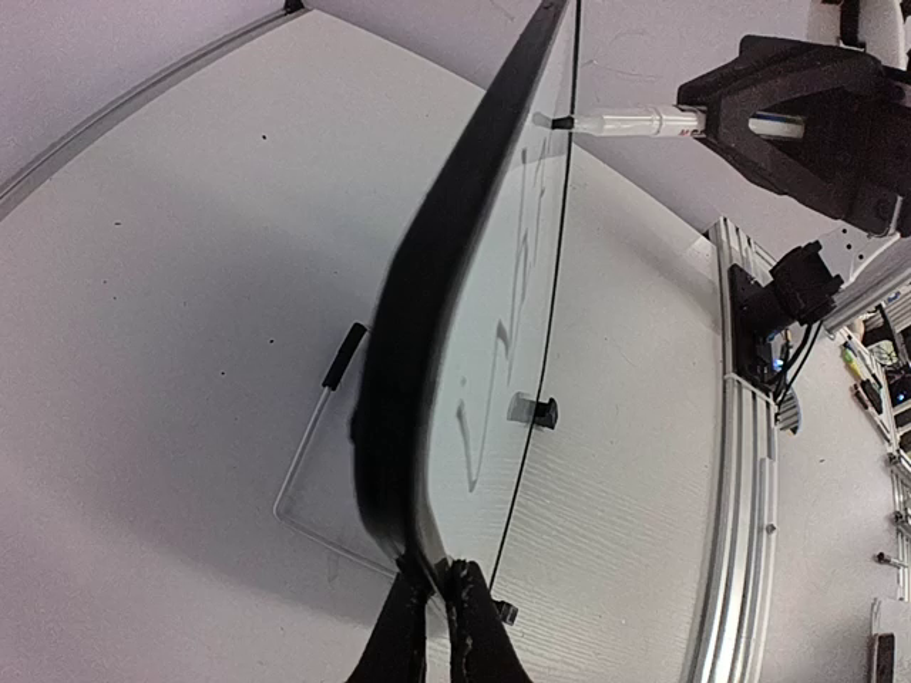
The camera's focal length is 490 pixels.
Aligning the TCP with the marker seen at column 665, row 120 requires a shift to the right.
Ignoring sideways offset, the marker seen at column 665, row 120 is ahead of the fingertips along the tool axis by 0.07 m.
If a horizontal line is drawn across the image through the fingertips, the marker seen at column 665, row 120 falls above it.
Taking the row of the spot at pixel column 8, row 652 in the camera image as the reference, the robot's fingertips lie above it.
